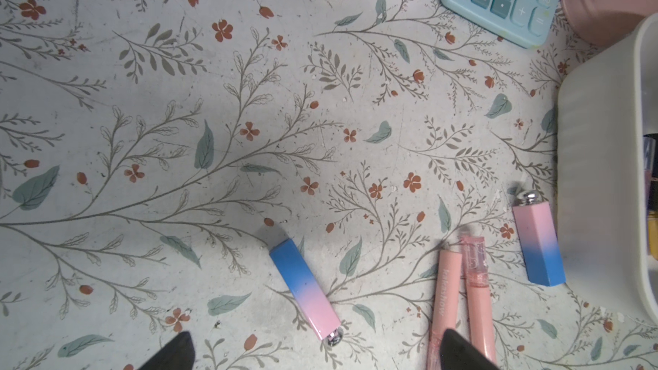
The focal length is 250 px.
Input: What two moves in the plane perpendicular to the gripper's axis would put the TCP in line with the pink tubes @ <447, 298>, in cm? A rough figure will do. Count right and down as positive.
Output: [11, 7]
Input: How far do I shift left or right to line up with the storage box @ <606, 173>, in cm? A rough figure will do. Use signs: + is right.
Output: 24
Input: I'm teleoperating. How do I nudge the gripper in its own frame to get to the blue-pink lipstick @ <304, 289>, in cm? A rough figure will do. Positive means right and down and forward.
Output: [-1, 4, 7]
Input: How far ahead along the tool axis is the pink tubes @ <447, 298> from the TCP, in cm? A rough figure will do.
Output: 8
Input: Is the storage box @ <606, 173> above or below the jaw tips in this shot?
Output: above
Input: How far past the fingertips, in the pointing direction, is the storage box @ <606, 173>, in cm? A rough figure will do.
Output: 13
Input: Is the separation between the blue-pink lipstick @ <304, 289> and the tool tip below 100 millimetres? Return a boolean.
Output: true
